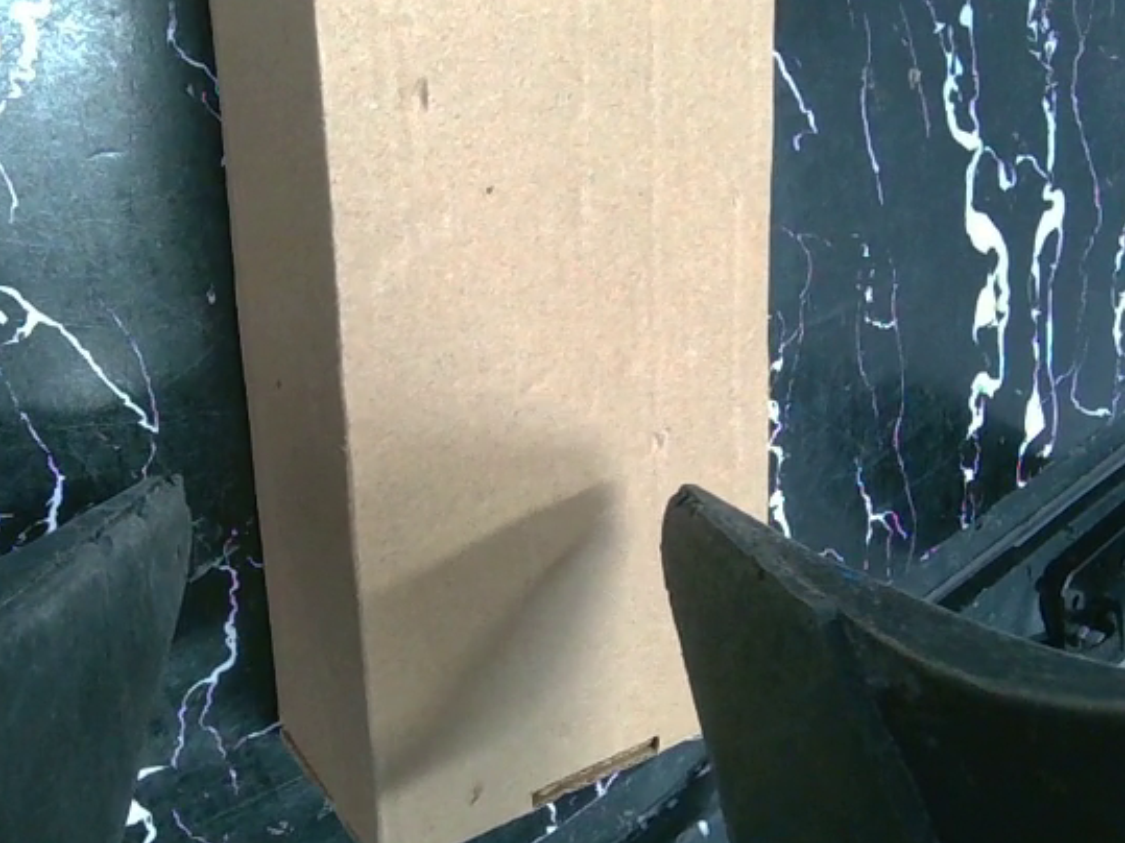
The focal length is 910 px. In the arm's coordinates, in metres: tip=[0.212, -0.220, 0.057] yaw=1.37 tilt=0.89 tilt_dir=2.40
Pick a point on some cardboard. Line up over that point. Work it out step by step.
Cardboard: at (493, 42)
Going straight down, the gripper lands at: (422, 501)
Gap right in the picture: about 0.006 m
Gap up in the picture: about 0.072 m
Picture right, in the arm's axes = (cos(yaw), sin(yaw)) = (cos(1.37), sin(1.37)) = (0.199, 0.980)
Picture up, in the arm's axes = (-sin(yaw), cos(yaw)) = (-0.980, 0.199)
Move = gap right * picture right + gap up * picture up = 0.006 * (0.199, 0.980) + 0.072 * (-0.980, 0.199) = (-0.069, 0.020) m
New position = tip + move = (0.212, -0.220) + (-0.069, 0.020) = (0.143, -0.200) m
Distance to move = sqrt((-0.069)^2 + 0.020^2) = 0.072 m
Lined up before the move (within 0.02 m)? 0.072 >= 0.02, so no
